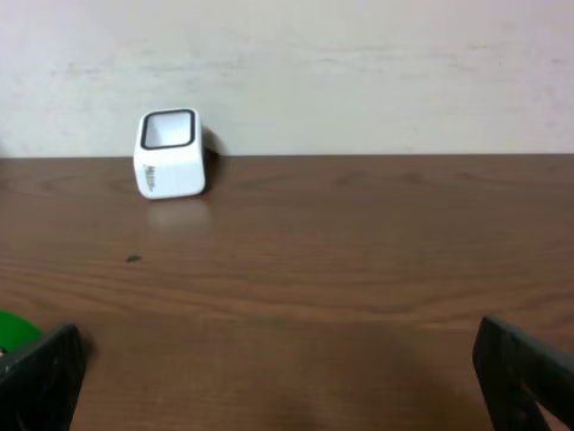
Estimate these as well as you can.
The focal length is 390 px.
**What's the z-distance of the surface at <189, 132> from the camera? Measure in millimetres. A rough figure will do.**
That's 517 mm.

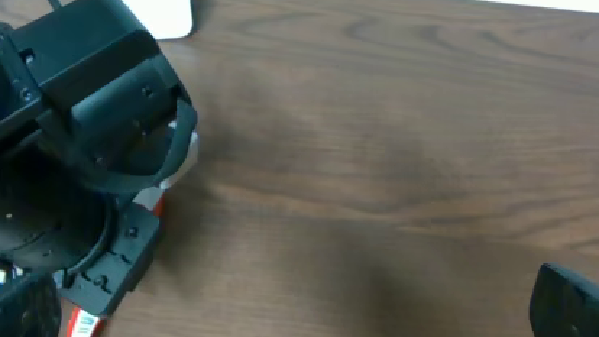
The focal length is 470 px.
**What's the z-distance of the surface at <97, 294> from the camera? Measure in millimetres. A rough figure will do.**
That's 269 mm.

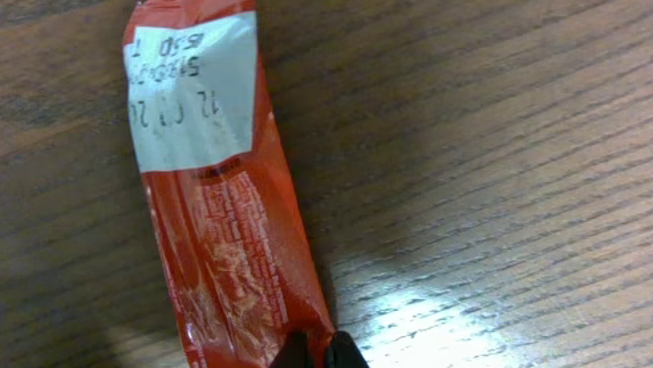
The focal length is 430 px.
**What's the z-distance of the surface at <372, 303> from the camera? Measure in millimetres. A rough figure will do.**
That's 98 mm.

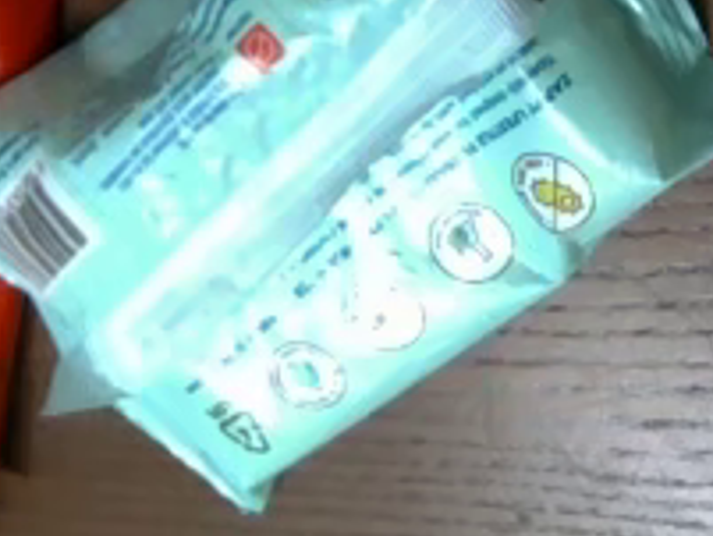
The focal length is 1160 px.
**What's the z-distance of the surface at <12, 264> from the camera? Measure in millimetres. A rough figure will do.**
That's 194 mm.

